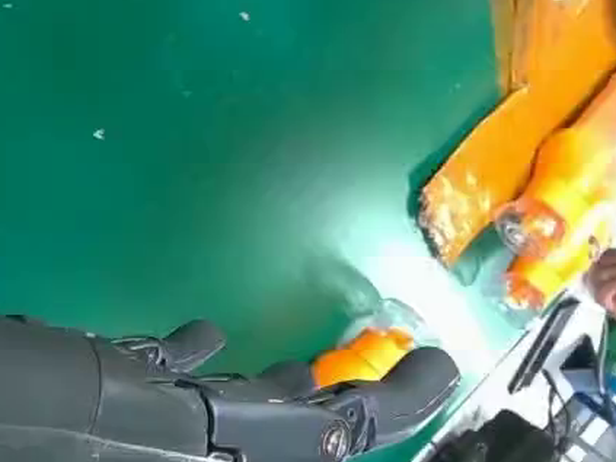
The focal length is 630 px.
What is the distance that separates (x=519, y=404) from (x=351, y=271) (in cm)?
66.7

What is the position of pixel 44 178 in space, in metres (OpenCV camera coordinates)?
(-0.110, -0.022, 0.260)

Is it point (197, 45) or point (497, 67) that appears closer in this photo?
point (197, 45)

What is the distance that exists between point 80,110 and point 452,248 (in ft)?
1.177

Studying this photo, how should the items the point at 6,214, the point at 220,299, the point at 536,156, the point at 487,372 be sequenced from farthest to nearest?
the point at 487,372 > the point at 536,156 > the point at 220,299 > the point at 6,214

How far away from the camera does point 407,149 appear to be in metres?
0.430

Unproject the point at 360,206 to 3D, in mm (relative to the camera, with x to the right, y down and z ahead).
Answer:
(35, -17, 428)

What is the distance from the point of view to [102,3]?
0.239 meters

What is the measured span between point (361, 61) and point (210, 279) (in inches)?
5.94

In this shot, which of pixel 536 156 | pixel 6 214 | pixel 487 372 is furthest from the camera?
pixel 487 372

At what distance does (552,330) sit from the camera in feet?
3.039

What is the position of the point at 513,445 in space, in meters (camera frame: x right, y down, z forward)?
(0.289, 0.302, 0.899)

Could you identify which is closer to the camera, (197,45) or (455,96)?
(197,45)

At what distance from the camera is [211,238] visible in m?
0.346

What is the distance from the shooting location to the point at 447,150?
1.535ft

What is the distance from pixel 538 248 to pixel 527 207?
0.135 feet

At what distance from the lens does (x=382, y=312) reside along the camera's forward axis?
50.0cm

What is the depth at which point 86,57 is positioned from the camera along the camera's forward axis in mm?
246

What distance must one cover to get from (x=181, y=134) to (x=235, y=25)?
0.056 metres

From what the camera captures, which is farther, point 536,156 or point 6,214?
point 536,156

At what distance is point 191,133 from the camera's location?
0.300 metres

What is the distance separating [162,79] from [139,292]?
0.381 ft

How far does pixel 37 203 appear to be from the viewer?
0.862ft
